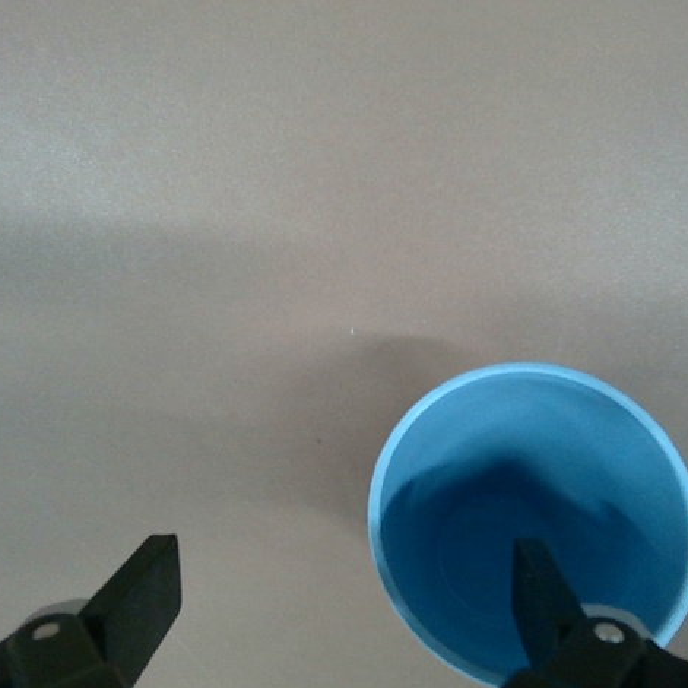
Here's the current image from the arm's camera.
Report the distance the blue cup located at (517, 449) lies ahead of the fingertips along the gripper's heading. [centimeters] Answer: Roughly 2.1 centimeters.
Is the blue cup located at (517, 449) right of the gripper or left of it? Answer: My answer: right.
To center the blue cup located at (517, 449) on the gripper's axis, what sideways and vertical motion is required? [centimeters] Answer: Go 5.4 centimeters to the right and 3.1 centimeters up.
